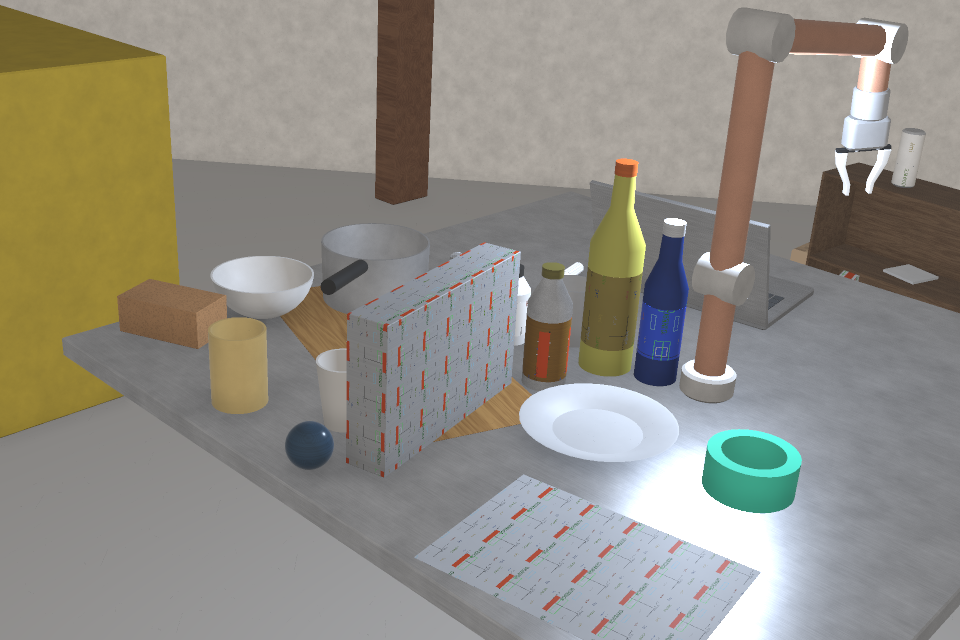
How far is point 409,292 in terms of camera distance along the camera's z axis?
129.5cm

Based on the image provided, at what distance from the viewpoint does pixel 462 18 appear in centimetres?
448.4

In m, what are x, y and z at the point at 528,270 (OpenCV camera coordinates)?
(0.084, -0.086, 1.918)

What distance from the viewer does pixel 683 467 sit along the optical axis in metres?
1.343

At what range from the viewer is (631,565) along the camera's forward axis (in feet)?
3.793

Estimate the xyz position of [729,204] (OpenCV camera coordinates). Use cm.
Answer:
(31.6, -14.6, 140.1)

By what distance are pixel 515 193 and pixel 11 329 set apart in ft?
8.088

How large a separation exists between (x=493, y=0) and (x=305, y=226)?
1220 mm

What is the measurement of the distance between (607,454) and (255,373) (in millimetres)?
451

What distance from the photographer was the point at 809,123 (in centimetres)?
455.3

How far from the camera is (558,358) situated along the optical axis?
4.883 feet

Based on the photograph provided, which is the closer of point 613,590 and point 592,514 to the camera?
point 613,590

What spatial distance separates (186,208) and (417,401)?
10.298 feet

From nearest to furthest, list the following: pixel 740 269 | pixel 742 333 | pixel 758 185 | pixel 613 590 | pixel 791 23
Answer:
pixel 613 590, pixel 791 23, pixel 740 269, pixel 742 333, pixel 758 185

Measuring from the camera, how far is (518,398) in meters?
1.483

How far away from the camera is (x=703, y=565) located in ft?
3.816
